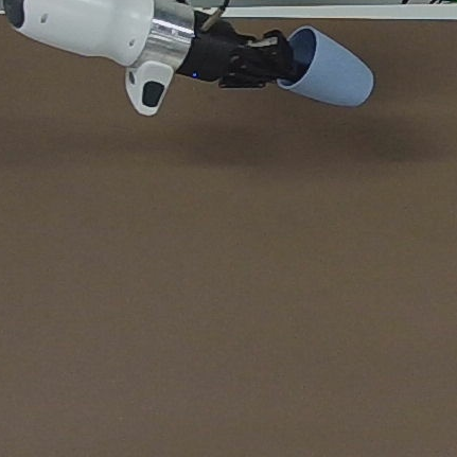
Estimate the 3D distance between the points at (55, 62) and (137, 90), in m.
0.53
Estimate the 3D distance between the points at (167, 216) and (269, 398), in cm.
30.9
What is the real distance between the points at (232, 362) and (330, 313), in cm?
14.7
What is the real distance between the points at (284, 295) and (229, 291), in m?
0.08
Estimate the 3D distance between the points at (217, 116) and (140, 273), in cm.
30.1
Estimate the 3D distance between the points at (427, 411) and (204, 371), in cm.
29.3
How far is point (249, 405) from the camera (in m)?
0.83
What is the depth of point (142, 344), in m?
0.88
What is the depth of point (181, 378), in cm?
85.1
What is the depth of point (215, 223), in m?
0.98
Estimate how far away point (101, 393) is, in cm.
83.7
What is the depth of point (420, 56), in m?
1.19
